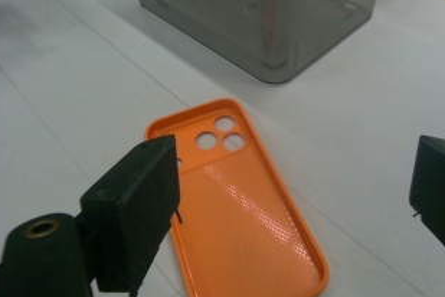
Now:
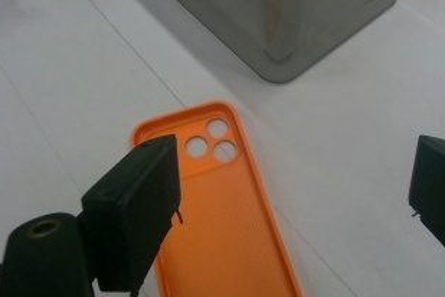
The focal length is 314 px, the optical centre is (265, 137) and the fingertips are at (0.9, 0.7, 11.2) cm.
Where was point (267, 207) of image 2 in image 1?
[281, 185]
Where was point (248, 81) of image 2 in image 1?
[247, 84]
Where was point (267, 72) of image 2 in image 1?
[265, 76]
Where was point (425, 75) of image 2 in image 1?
[408, 69]
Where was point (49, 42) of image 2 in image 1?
[64, 70]
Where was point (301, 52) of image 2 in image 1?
[294, 59]
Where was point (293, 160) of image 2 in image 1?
[299, 145]
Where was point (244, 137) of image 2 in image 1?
[252, 129]
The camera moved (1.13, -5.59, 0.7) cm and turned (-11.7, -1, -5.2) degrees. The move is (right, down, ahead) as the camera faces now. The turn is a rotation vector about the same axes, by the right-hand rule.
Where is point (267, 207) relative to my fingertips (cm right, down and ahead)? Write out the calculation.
Match in image 1: (281, 185)
Lens distortion: small
With the camera's turn undone = (281, 185) rotated by (11.7, 1, 5.2) degrees = (285, 122)
Disparity in y = 122 - 207 = -85 px
Pixels from centre = 122 - 137 = -15 px
Depth = (focal length · move down - pixels from centre · move ahead) / disparity = (314 · (-5.59) - (-15) · 0.7) / (-85) = (-1755.26 - (-10.5)) / (-85) = -1744.76 / (-85) = 20.5 cm
Right of the camera = (x - centre x) · depth / focal length = (267 - 265) · 20.5 / 314 = 0.1 cm
Down from the camera = (y - centre y) · depth / focal length = (207 - 137) · 20.5 / 314 = 4.6 cm
From the fingertips = (right, down, depth) - fingertips = (0.1, 4.6, 20.5) - (0.9, 0.7, 11.2) = (-0.8, 3.9, 9.3) cm
Is that point where the fingertips would close? no
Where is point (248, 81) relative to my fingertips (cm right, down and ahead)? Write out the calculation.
Match in image 1: (247, 84)
Lens distortion: small
With the camera's turn undone = (247, 84) rotated by (11.7, 1, 5.2) degrees = (260, 14)
Disparity in y = 14 - 81 = -67 px
Pixels from centre = 14 - 137 = -123 px
Depth = (focal length · move down - pixels from centre · move ahead) / disparity = (314 · (-5.59) - (-123) · 0.7) / (-67) = (-1755.26 - (-86.1)) / (-67) = -1669.16 / (-67) = 24.9 cm
Right of the camera = (x - centre x) · depth / focal length = (248 - 265) · 24.9 / 314 = -1.3 cm
Down from the camera = (y - centre y) · depth / focal length = (81 - 137) · 24.9 / 314 = -4.4 cm
From the fingertips = (right, down, depth) - fingertips = (-1.3, -4.4, 24.9) - (0.9, 0.7, 11.2) = (-2.2, -5.1, 13.7) cm
Is that point where the fingertips would close? no
